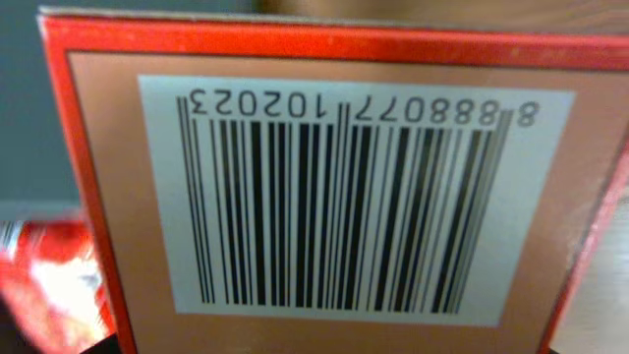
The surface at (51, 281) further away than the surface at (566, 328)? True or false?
False.
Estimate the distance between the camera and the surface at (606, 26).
Around 16.9 centimetres.
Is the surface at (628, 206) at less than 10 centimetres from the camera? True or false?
False.
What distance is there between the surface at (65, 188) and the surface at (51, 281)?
Around 7.5 centimetres.
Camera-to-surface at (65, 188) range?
Around 14.9 centimetres.
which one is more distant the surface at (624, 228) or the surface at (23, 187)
The surface at (624, 228).
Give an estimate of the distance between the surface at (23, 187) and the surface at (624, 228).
Around 35.5 centimetres.
